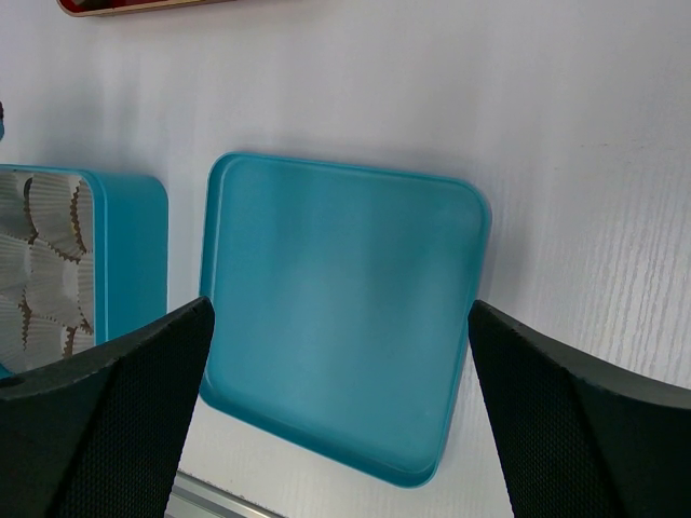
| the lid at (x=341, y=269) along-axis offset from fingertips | 8.3 centimetres |
